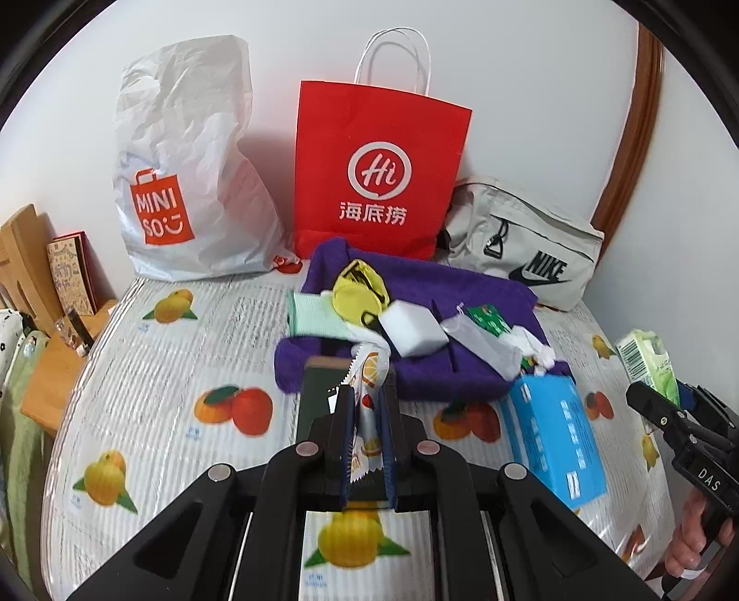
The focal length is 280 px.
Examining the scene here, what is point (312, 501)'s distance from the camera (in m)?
0.062

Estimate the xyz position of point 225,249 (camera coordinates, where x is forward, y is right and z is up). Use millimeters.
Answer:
(327, -180, 92)

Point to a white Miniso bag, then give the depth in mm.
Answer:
(184, 176), 229 mm

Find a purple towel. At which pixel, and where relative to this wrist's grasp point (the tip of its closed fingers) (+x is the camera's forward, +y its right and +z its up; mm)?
[429, 287], offset (293, 99, 86)

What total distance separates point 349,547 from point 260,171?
1.735 ft

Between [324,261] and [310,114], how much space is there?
204mm

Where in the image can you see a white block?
(413, 331)

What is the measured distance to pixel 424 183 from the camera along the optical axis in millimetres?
359

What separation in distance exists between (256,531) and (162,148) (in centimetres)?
33.6

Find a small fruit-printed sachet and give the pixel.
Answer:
(366,370)

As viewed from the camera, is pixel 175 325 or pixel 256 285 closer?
pixel 175 325

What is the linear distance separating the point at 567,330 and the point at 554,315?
0.135 ft

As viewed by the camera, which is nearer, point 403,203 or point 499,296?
point 403,203

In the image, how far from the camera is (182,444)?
21.1 centimetres

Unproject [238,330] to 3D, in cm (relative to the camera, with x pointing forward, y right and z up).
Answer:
(31.7, -15.1, -1.2)

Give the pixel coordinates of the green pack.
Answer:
(646, 361)

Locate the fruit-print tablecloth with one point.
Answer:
(175, 370)

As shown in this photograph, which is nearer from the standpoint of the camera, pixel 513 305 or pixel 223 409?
pixel 223 409

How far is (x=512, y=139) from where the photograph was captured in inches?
16.13

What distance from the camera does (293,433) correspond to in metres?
0.246

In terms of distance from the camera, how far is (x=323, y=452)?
2.89 inches

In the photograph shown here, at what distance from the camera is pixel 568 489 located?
0.571ft

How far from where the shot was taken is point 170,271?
33.4cm
